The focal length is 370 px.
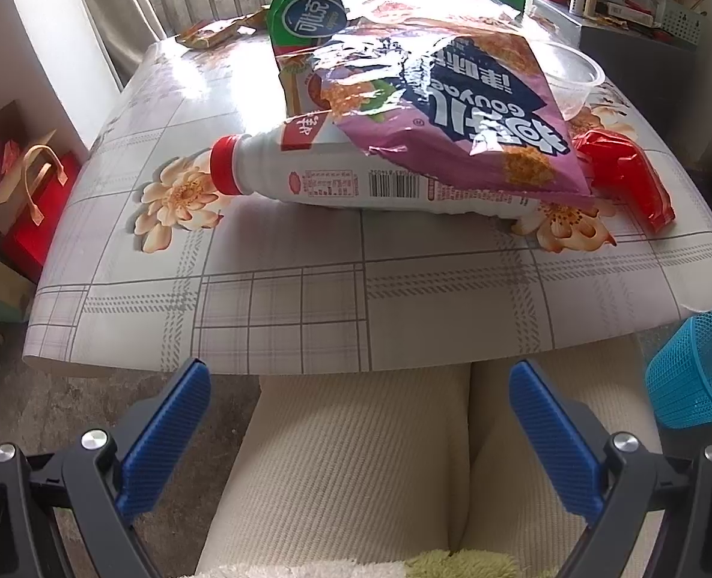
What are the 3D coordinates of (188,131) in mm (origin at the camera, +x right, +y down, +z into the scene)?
(-166, -154, 315)

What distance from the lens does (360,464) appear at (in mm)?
180

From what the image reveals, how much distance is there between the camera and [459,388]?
21.2 cm

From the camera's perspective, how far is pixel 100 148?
0.33 meters

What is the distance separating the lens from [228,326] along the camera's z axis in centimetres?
19.9

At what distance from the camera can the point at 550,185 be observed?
140 millimetres

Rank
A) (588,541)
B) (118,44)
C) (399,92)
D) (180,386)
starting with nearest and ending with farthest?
(588,541) < (180,386) < (399,92) < (118,44)

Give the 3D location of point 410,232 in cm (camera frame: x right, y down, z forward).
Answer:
(3.3, -3.4, 22.0)

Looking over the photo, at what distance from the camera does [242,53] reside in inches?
16.43

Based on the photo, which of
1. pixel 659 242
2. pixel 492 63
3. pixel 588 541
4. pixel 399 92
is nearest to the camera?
pixel 588 541

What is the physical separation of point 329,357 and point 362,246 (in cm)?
6.9

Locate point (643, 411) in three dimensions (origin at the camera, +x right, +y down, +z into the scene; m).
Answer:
(0.182, 0.082, 0.173)

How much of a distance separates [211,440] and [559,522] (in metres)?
0.62

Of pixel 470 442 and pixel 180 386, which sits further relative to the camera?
pixel 470 442

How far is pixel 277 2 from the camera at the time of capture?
0.25 meters

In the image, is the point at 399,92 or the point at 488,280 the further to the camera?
the point at 488,280

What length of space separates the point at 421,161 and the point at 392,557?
194mm

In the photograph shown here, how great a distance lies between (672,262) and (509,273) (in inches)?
5.23

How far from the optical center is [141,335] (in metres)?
0.20

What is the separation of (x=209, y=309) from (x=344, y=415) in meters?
0.10

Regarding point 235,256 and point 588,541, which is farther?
point 235,256

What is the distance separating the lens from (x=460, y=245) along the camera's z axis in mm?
212

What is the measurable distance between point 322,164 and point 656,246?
0.23 meters
